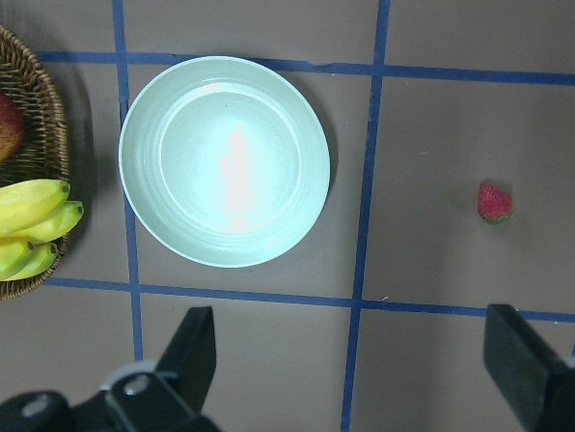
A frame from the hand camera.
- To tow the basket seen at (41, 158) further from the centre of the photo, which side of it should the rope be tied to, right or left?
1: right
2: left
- 2
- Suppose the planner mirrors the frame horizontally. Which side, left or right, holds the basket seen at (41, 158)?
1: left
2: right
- 2
